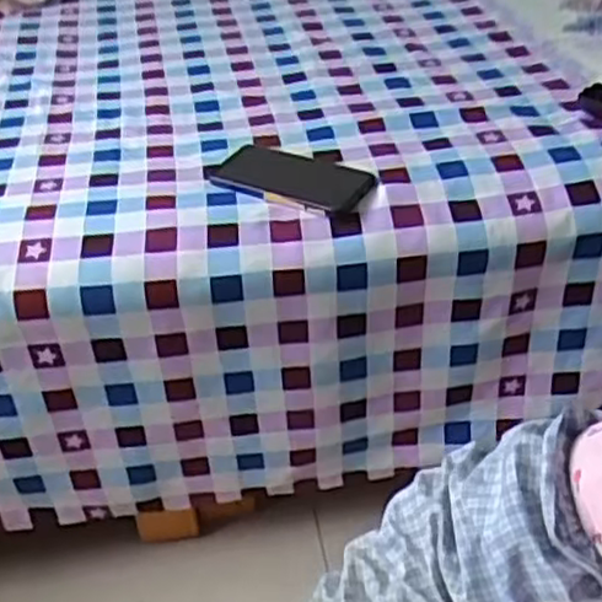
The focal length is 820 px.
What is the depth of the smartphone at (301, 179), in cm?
85.9
